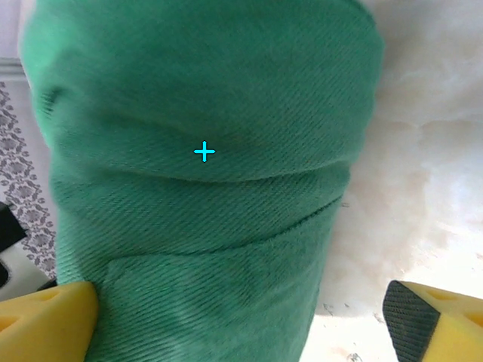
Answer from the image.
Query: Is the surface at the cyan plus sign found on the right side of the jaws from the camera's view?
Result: No.
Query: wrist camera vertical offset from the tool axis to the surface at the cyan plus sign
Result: Up 4.4 centimetres.
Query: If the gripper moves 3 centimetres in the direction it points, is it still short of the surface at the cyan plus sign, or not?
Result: No.
